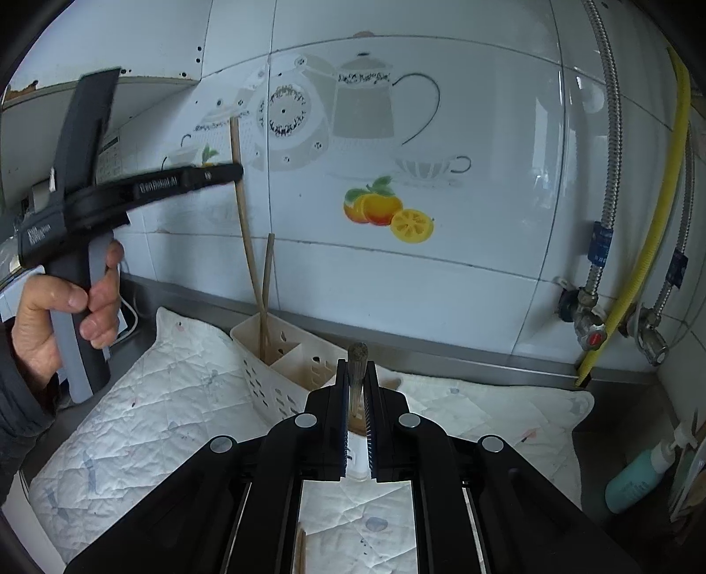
depth check: the spot at (311, 116) beyond the spot at (531, 397)? (yes/no) No.
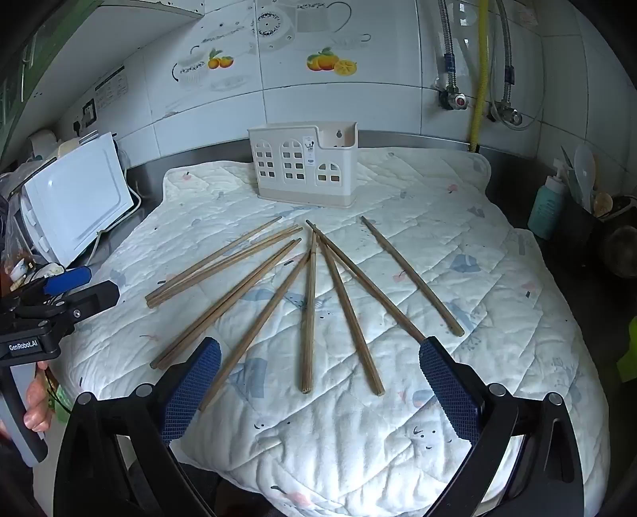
depth check: the spot at (282, 272) beyond the spot at (260, 406)? (yes/no) Yes.
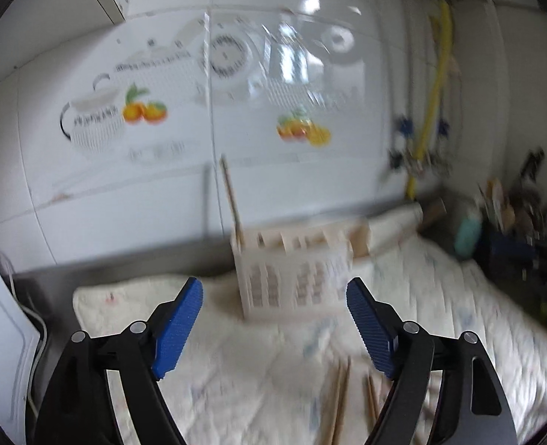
depth check: the spot at (315, 324) beyond the spot at (389, 186)? (yes/no) No.
